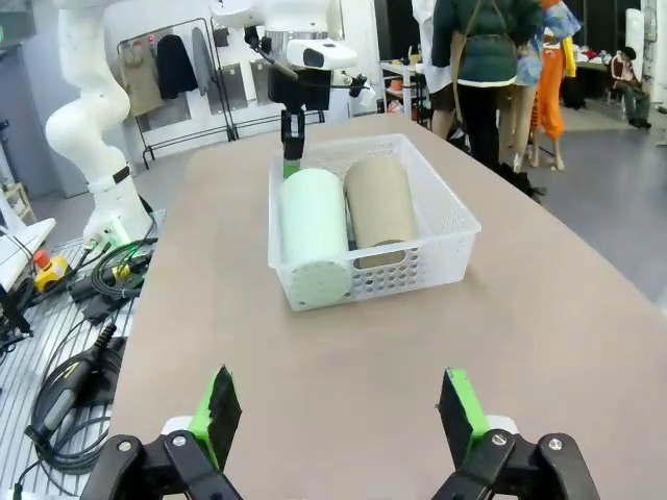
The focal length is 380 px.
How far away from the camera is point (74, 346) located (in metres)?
0.589

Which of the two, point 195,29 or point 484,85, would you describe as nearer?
point 484,85

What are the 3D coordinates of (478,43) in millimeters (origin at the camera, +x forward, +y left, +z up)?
(1495, -679, 1051)

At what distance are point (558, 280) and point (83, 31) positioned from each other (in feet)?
3.040

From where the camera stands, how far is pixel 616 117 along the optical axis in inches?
144.58

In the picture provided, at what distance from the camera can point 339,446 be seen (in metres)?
0.271

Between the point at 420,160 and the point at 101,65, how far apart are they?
705mm

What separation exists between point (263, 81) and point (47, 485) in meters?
3.855

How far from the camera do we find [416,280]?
0.397 m

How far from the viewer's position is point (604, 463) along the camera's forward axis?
0.695ft

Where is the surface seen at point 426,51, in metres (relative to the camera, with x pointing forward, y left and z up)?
(1.928, -0.531, 1.245)

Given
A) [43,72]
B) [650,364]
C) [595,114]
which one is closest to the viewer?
[650,364]

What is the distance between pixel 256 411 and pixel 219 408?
214mm

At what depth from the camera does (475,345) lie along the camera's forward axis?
334mm

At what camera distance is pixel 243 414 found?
0.304 m

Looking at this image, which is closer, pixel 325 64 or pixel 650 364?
pixel 650 364

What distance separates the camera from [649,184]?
2251 millimetres

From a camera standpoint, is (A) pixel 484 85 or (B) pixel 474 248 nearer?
(B) pixel 474 248

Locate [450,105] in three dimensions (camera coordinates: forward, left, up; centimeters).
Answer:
(208.1, -69.4, 96.0)

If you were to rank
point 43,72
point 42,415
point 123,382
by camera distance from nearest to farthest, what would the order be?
point 123,382, point 42,415, point 43,72

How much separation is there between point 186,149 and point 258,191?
3.580m

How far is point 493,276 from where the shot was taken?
16.10 inches
